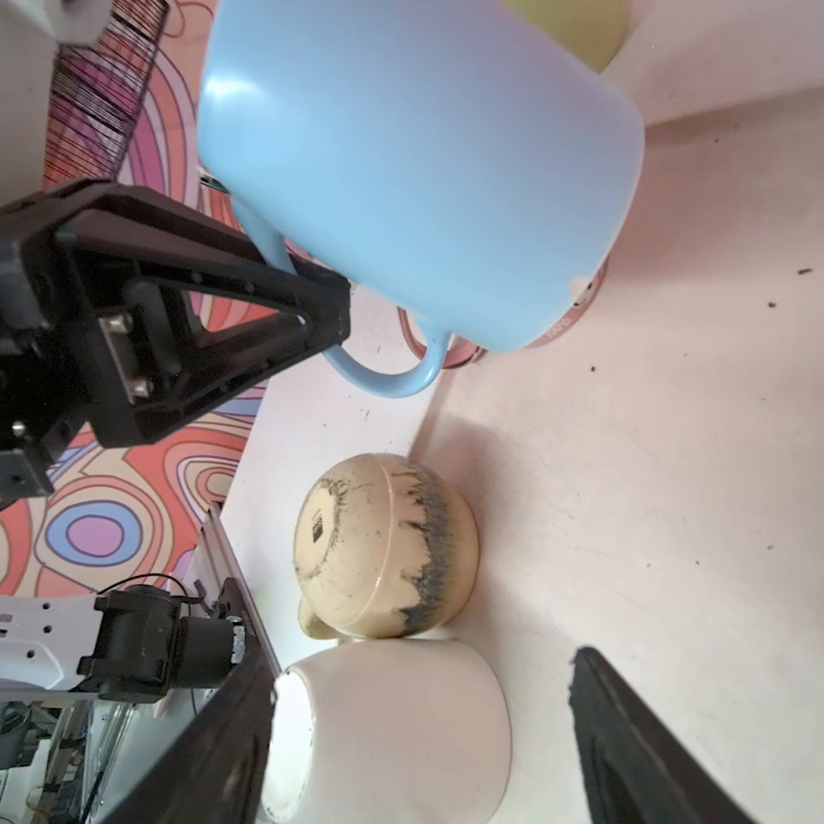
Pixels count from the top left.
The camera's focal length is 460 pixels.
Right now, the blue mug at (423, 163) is 10.8 cm from the gripper tips.
